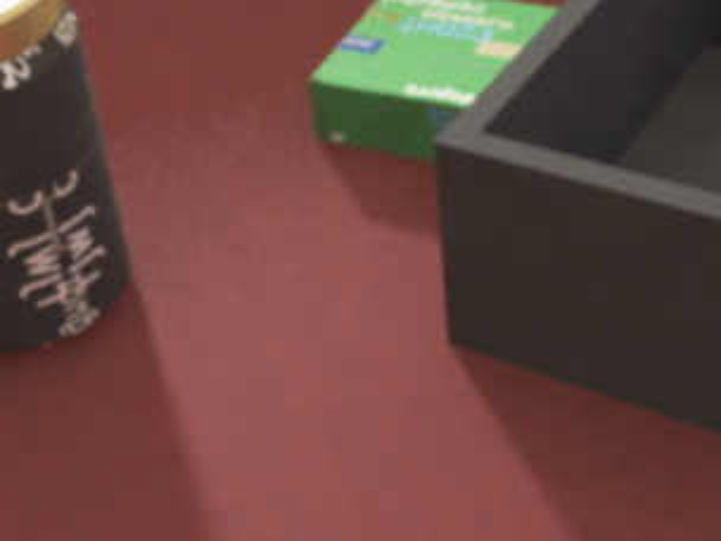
**Question:** Which one is closer to the lens, pixel 254,8 or pixel 27,497, in this image? Reply in plain English.
**Answer:** Looks like pixel 27,497.

**Question:** What distance is there between pixel 254,8 and pixel 117,55? I need it in cm. Reply in plain English.
**Answer:** Around 6.3cm, point to point.

**Question:** What's the camera's distance to pixel 117,55? I need it in cm. Reply in plain English.
**Answer:** About 62.4cm from the camera.

**Question:** How far is pixel 603,181 from where the picture was taken? I need it in cm. Reply in plain English.
**Answer:** About 40.3cm.

**Question:** What's the camera depth reading for pixel 50,48? I need it in cm. Reply in plain English.
**Answer:** The depth is 43.5cm.

